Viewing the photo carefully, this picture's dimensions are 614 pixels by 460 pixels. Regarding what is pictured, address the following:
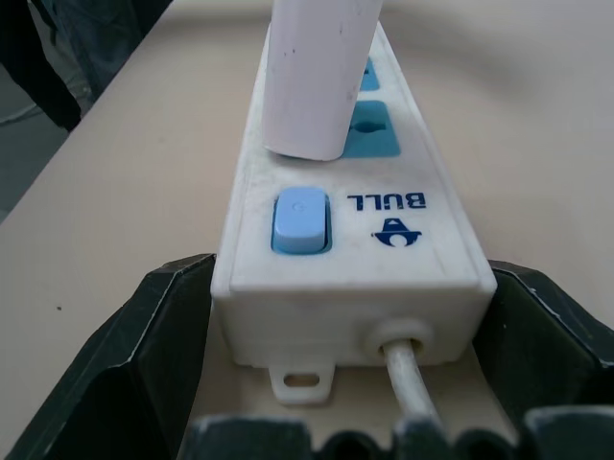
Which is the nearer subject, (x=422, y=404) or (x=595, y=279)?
(x=422, y=404)

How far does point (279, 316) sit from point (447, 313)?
33 millimetres

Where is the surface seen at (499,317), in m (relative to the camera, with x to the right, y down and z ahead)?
(0.039, 0.018, 0.076)

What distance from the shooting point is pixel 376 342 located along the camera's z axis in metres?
0.077

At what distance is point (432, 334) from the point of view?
7.7 cm

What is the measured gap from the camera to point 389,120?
108mm

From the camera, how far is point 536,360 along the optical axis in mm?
66

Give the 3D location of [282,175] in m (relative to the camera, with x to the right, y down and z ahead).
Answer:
(-0.005, -0.013, 0.094)

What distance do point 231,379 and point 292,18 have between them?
0.082 meters

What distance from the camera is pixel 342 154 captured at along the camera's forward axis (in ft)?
0.319

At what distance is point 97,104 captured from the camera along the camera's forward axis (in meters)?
0.199

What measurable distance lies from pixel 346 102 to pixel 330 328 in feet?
0.165

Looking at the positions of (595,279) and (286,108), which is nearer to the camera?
(286,108)

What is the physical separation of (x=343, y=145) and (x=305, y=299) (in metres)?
0.044

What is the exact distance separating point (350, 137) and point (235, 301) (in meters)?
0.056

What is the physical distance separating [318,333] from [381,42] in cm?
12.7

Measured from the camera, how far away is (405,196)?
0.087 meters

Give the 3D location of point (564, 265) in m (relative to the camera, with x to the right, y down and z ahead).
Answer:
(0.081, 0.011, 0.116)

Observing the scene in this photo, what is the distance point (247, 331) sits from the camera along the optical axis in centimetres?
7.6

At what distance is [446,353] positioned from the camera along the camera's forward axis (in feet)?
0.271

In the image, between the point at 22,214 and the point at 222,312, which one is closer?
the point at 222,312
